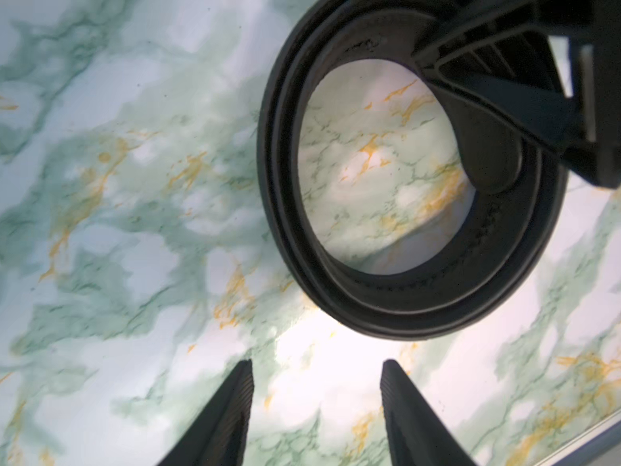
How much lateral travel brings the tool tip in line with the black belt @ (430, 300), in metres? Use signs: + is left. -0.058
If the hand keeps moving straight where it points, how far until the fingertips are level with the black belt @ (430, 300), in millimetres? 37
